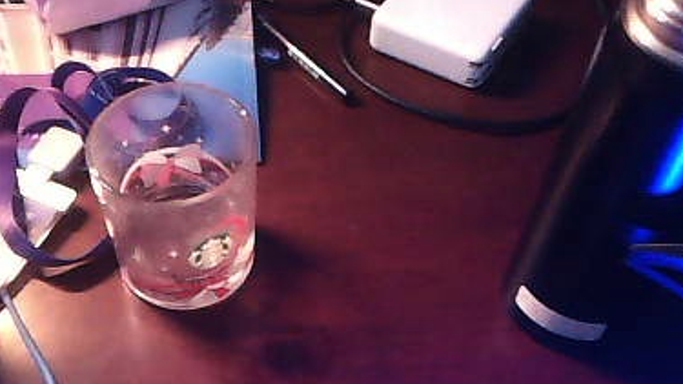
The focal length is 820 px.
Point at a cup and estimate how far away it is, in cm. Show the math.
Pixel: (170, 151)
Edges: (171, 82), (171, 308)
Size in the image = 308 - 82 = 226 px
Physical size ≈ 11.3 cm
Depth = focal length * physical size / size in the image = 820 * 11.3 / 226 = 41.0 cm
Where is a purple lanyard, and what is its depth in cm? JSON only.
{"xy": [81, 102], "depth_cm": 49.6}
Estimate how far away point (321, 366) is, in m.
0.409
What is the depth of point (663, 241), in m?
0.336
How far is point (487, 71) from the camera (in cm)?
51.6
